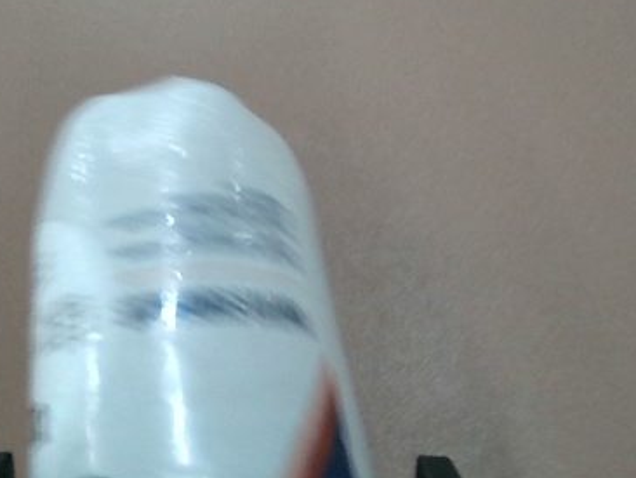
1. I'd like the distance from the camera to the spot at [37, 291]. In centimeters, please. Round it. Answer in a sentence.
In this image, the depth of the spot at [37, 291] is roughly 13 cm.
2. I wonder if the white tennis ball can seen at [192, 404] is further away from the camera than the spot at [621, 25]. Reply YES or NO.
NO.
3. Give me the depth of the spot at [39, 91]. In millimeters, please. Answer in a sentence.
Looking through the camera, the spot at [39, 91] is about 276 mm away.
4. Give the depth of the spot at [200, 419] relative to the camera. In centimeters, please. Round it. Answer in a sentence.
The range from the camera to the spot at [200, 419] is 11 cm.
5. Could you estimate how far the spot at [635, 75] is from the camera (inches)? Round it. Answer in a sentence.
In camera coordinates, the spot at [635, 75] has a depth of 10 in.
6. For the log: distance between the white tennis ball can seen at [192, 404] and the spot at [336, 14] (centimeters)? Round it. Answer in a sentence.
The estimated distance from the spot at [336, 14] to the white tennis ball can seen at [192, 404] is 21 cm.
